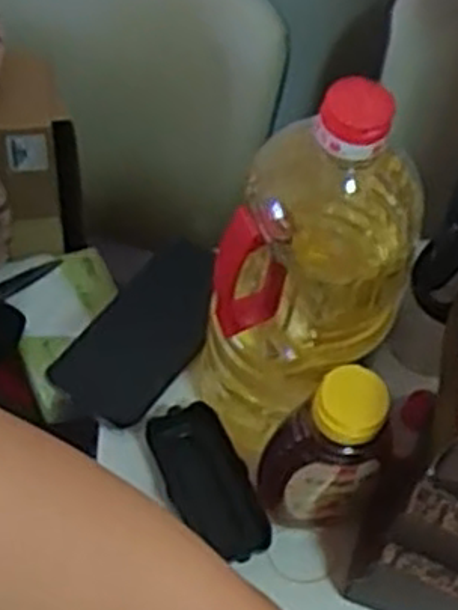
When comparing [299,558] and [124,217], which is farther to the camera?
[124,217]

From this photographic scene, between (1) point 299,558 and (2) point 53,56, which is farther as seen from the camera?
(2) point 53,56

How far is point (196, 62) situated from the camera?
0.856 metres

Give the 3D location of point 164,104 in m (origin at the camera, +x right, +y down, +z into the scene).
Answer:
(-0.059, -0.184, 0.891)

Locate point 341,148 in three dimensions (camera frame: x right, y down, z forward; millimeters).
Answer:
(53, -74, 464)

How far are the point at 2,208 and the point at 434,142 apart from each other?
40.4 cm

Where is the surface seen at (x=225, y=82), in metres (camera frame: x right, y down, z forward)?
(-0.004, -0.197, 0.863)

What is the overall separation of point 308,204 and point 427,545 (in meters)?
0.200

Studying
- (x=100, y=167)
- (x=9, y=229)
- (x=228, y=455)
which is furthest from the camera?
(x=100, y=167)

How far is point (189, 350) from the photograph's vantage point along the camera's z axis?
67.3 cm

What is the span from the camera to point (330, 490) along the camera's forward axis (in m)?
0.582

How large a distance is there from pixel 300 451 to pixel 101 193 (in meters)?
0.459

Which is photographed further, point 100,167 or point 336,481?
point 100,167

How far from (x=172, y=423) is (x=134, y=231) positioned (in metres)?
0.360

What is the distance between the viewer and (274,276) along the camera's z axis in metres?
0.565

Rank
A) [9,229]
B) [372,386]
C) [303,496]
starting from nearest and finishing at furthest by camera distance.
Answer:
[372,386]
[303,496]
[9,229]

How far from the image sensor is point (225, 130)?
0.895 meters

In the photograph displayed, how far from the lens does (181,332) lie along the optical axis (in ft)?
2.217

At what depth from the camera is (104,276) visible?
861mm

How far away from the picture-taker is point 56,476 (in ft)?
1.170

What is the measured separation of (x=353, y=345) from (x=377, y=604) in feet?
0.555

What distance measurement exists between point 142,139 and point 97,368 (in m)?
0.317

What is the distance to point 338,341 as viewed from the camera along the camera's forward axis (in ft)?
1.893
